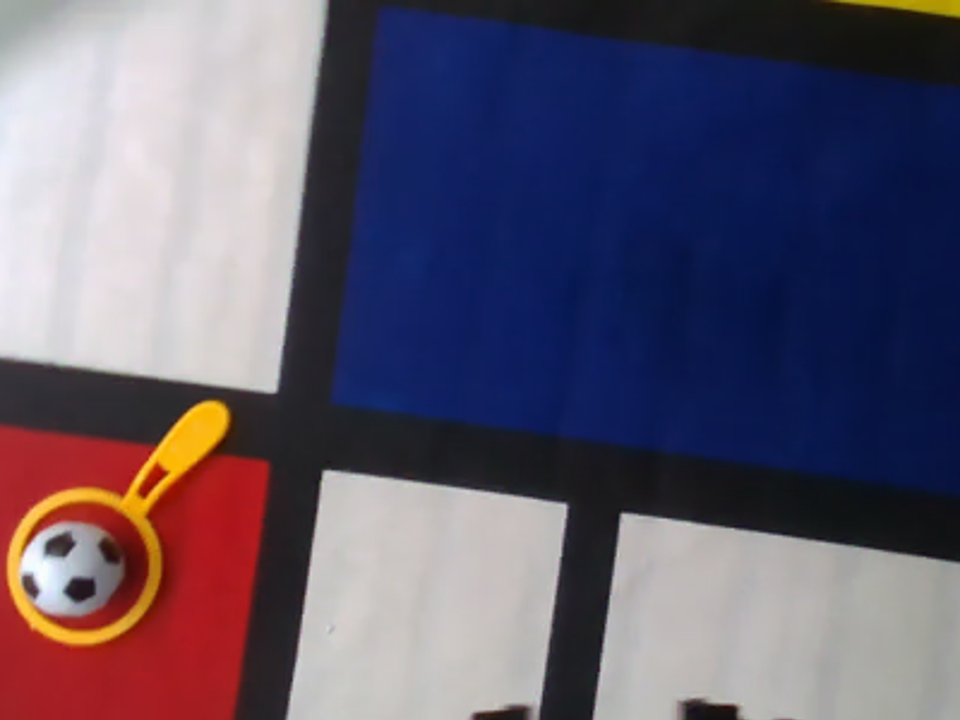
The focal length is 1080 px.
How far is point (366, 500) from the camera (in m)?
0.425
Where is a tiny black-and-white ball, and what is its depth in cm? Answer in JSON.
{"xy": [73, 555], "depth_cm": 39.7}
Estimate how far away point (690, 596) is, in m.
0.424
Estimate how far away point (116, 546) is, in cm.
40.9
